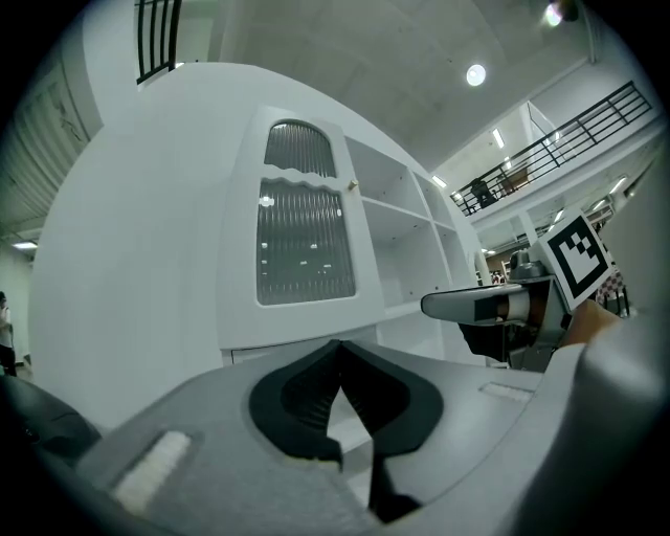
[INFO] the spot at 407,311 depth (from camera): 40.9cm
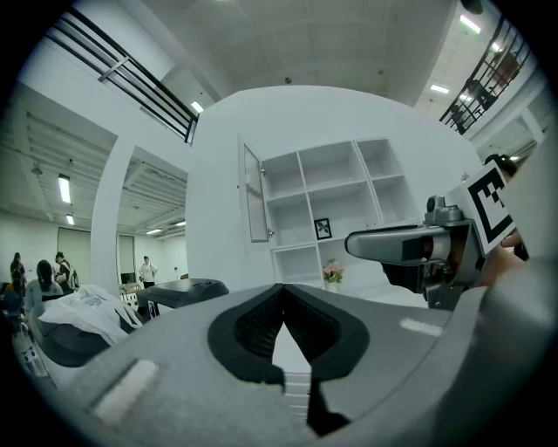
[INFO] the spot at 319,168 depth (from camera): 104.2cm
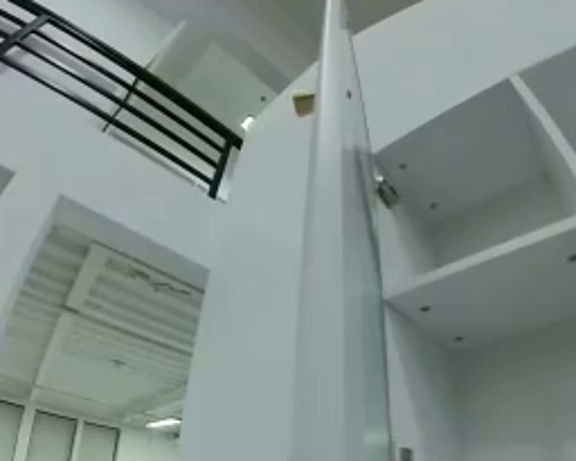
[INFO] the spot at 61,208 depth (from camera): 142.3cm
